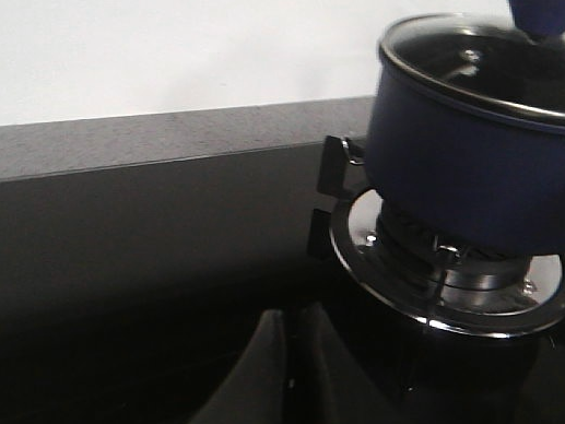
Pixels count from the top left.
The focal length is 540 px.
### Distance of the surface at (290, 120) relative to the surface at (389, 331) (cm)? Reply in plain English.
Straight-line distance, the surface at (389, 331) to the surface at (290, 120): 29.0 centimeters.

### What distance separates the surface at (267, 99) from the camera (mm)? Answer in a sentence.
The surface at (267, 99) lies at roughly 575 millimeters from the camera.

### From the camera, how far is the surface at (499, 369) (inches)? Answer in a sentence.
The estimated depth of the surface at (499, 369) from the camera is 12.2 inches.

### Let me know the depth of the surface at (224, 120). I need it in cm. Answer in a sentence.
Seen from the camera, the surface at (224, 120) lies at a depth of 54.5 centimeters.

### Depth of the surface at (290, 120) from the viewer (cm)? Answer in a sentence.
From the lens, the surface at (290, 120) is about 55.8 centimeters away.

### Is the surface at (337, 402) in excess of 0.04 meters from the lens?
yes

